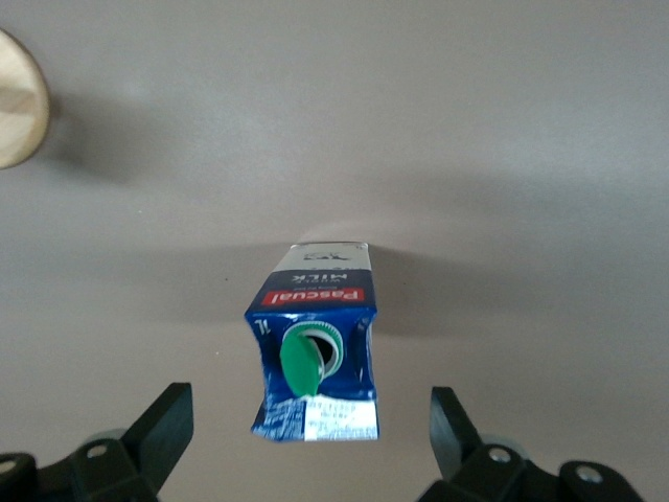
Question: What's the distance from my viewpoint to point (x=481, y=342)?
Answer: From where the picture was taken, point (x=481, y=342) is about 16.1in away.

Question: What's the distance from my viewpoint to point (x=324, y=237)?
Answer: From where the picture was taken, point (x=324, y=237) is about 15.3in away.

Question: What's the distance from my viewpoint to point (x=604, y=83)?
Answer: From where the picture was taken, point (x=604, y=83) is about 13.9in away.

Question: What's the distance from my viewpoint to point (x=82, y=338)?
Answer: From where the picture was taken, point (x=82, y=338) is about 16.5in away.

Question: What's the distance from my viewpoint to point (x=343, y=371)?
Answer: From where the picture was taken, point (x=343, y=371) is about 8.3in away.

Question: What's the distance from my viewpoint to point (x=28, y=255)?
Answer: From where the picture was taken, point (x=28, y=255) is about 15.8in away.

